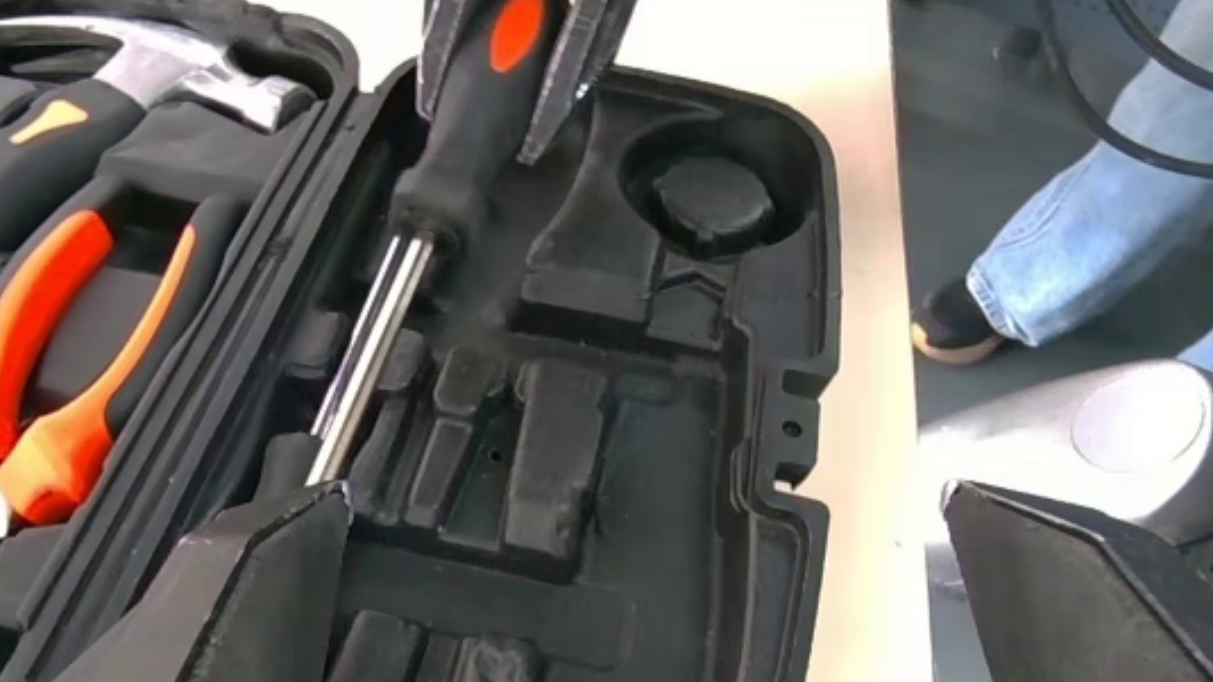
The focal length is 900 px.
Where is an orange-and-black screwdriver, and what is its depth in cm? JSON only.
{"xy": [495, 78], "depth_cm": 21.8}
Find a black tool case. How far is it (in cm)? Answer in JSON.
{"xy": [574, 587], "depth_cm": 21.3}
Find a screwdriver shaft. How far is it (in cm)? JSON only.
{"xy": [409, 254], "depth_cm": 21.3}
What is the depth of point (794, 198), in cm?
26.5
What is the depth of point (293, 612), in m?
0.083
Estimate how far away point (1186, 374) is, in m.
0.362
